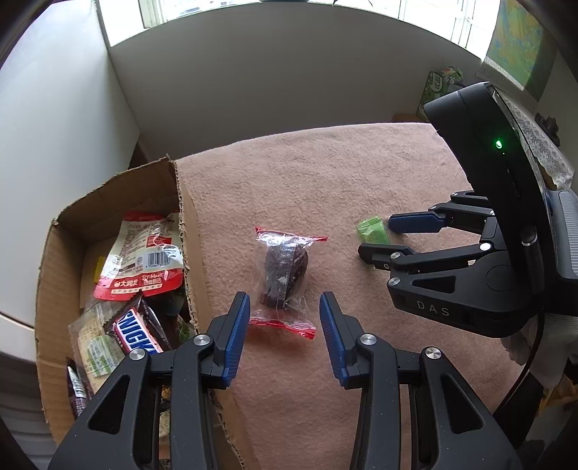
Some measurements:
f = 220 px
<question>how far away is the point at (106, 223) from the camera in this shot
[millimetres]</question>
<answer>approximately 178 millimetres</answer>
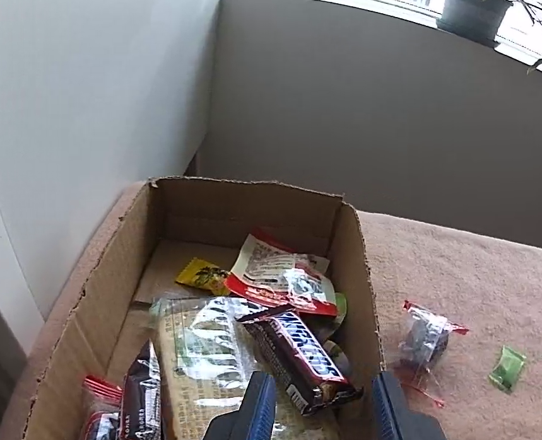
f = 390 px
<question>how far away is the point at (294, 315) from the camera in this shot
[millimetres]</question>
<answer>approximately 220 millimetres</answer>
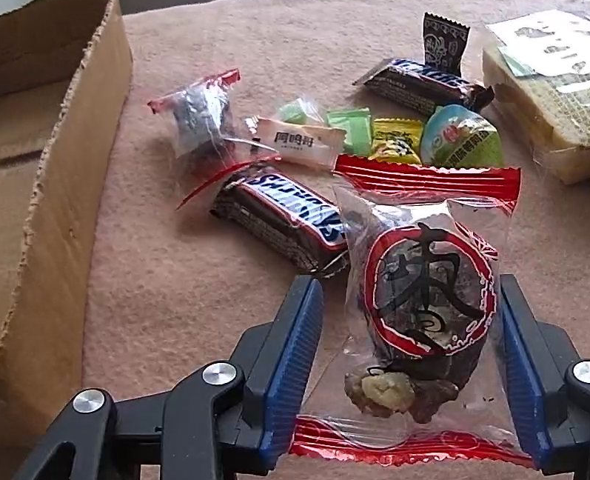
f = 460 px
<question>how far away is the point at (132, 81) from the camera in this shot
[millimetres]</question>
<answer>approximately 284 millimetres</answer>
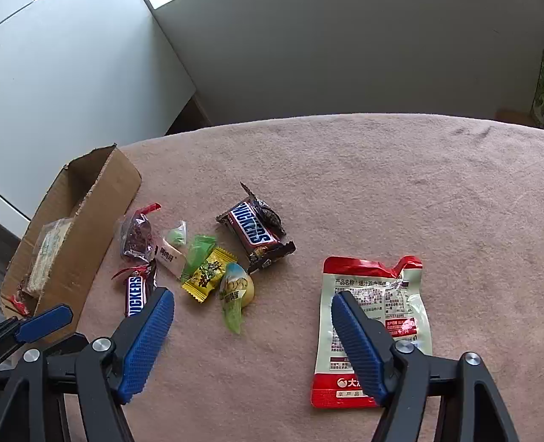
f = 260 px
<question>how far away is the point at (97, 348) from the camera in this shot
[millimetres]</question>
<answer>approximately 63 millimetres</answer>
